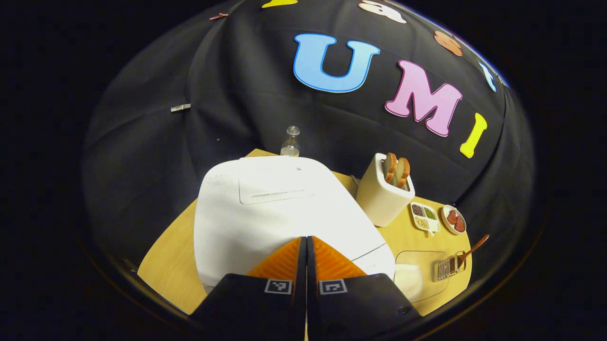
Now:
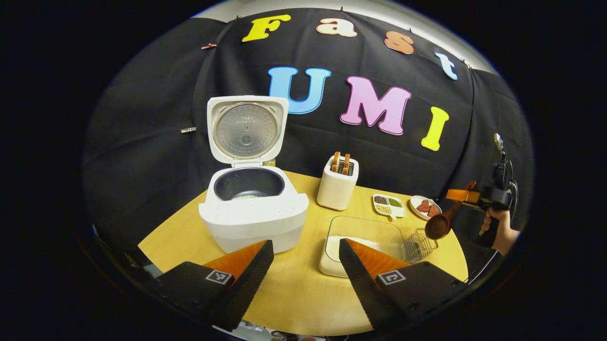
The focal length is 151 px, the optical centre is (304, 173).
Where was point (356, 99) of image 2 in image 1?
[407, 87]
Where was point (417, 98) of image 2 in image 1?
[466, 101]
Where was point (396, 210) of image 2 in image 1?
[432, 224]
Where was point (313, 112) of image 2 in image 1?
[352, 93]
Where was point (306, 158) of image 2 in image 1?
[334, 148]
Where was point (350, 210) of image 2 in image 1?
[392, 227]
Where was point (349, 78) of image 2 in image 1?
[401, 62]
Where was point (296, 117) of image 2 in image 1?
[329, 96]
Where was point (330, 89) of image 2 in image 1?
[377, 69]
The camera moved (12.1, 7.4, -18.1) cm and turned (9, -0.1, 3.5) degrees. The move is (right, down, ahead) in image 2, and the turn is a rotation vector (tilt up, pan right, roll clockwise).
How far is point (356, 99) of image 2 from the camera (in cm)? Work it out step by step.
Match in image 1: (407, 87)
Lens distortion: too large to triangulate
Estimated depth ≈ 62.3 cm
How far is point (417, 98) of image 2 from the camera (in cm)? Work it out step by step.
Match in image 1: (466, 101)
Lens distortion: too large to triangulate
Estimated depth ≈ 51.6 cm
